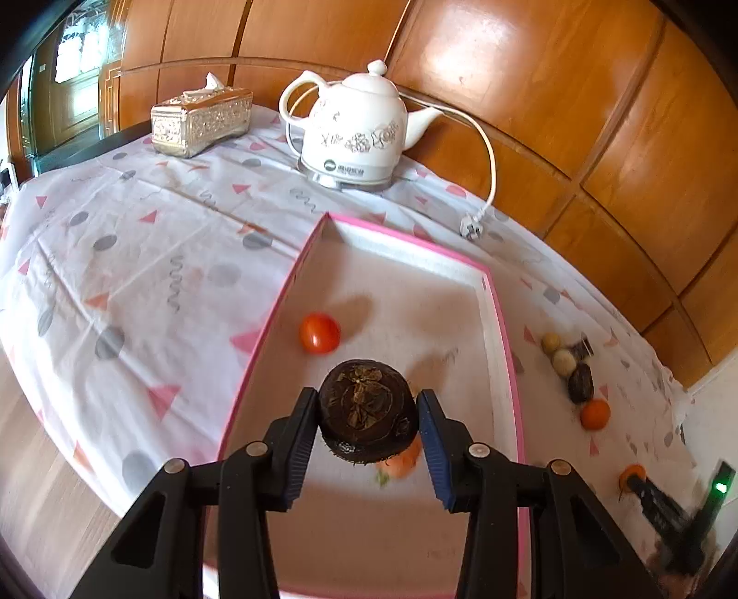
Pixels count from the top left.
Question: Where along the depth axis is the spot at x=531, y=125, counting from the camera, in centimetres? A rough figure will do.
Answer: 32 cm.

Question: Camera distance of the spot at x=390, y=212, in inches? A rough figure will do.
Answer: 14 in.

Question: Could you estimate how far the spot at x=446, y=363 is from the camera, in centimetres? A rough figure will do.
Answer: 23 cm.

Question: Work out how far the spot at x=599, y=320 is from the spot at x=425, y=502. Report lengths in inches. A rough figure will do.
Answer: 20 in.

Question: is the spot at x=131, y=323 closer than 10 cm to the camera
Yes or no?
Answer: No.

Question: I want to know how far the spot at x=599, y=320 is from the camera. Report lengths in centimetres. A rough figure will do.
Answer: 41 cm.

